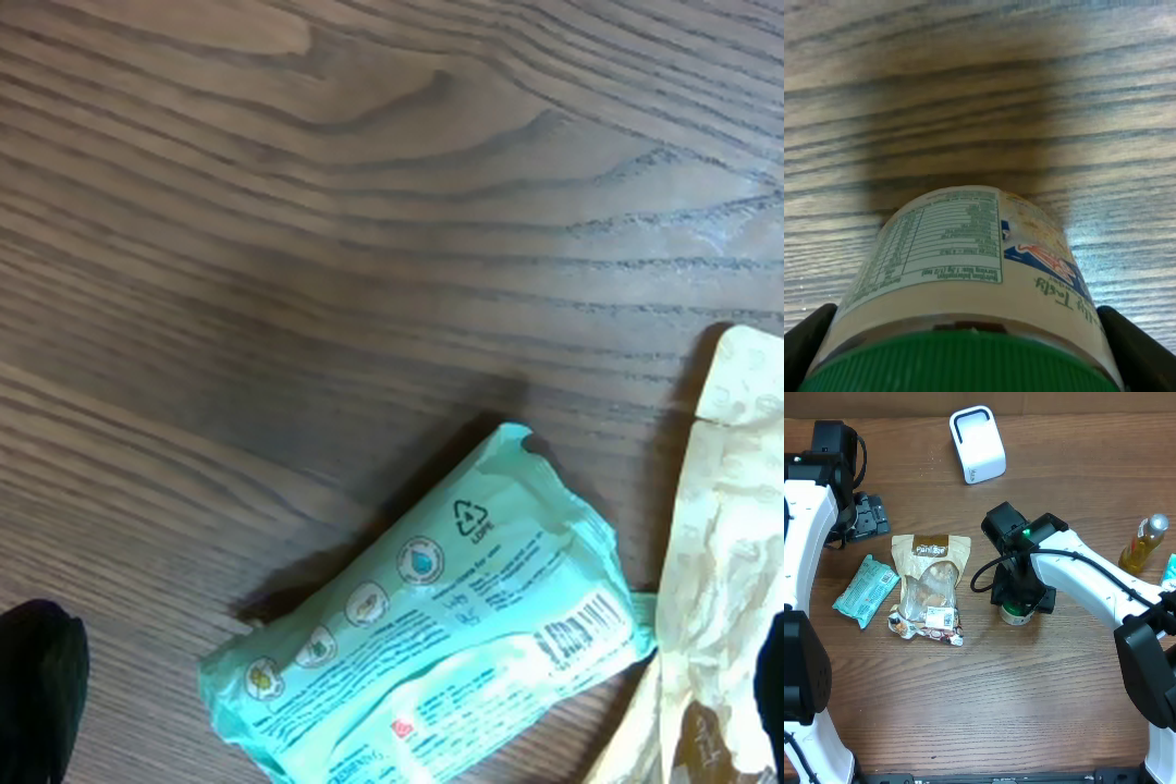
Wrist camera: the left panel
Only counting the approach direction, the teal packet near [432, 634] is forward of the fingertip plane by 0.07 meters.
